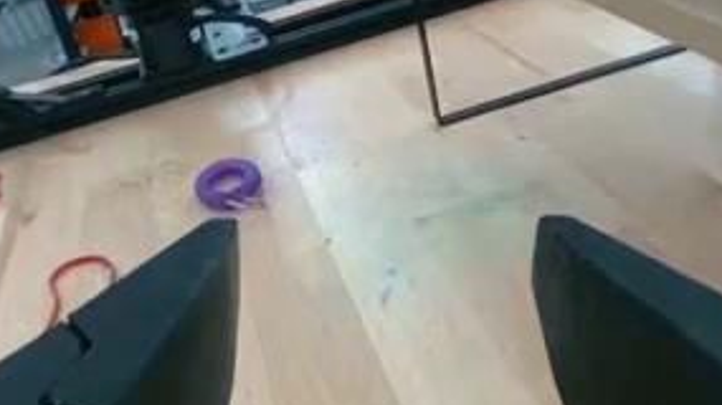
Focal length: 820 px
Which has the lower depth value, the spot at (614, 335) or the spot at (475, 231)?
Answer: spot at (614, 335)
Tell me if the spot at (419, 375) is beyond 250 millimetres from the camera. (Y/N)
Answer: Y.
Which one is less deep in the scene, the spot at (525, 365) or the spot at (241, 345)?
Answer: spot at (525, 365)
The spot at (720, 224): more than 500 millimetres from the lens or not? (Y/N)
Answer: N.
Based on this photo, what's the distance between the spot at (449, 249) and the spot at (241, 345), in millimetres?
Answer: 112
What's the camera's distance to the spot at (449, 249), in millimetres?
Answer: 415
